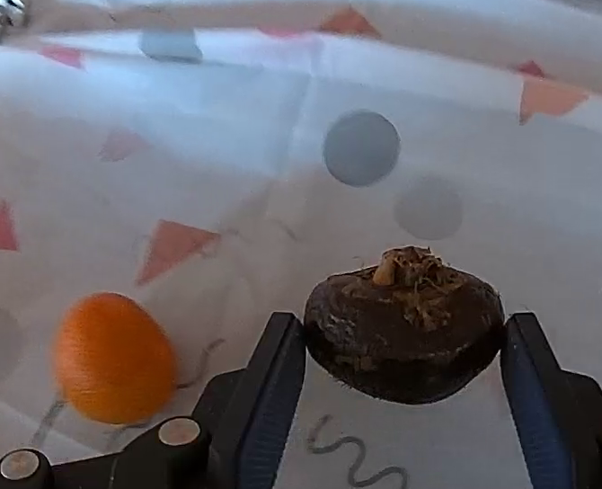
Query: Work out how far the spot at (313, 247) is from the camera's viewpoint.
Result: 7.9 inches or so.
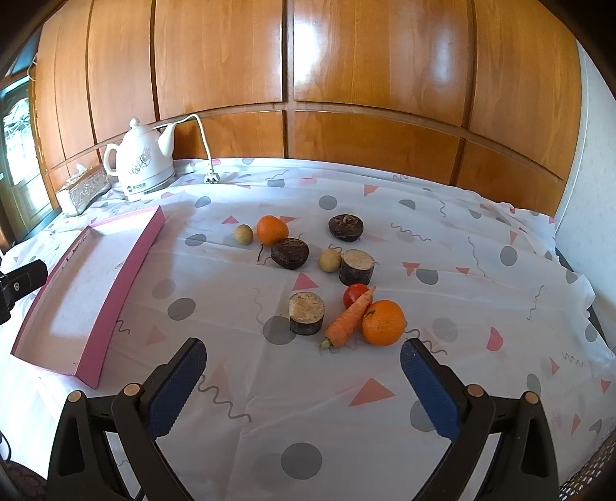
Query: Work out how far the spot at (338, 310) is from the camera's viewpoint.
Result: 8.7 inches or so.
